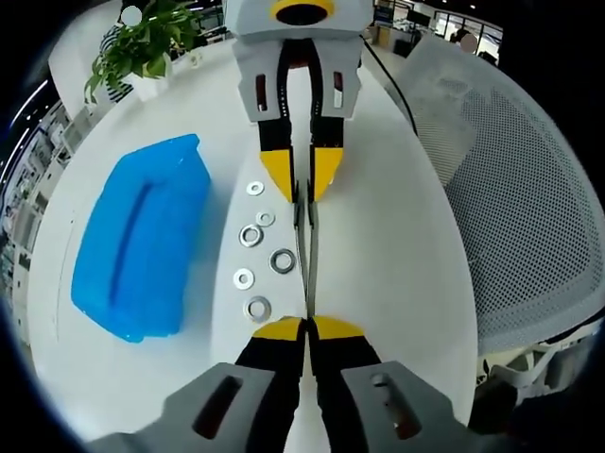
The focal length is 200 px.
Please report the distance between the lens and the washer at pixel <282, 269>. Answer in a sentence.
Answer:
The washer at pixel <282, 269> appears at a camera distance of 14.0 centimetres.
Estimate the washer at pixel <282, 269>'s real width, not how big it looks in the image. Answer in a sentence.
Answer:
The width across the washer at pixel <282, 269> works out to 1.8 centimetres.
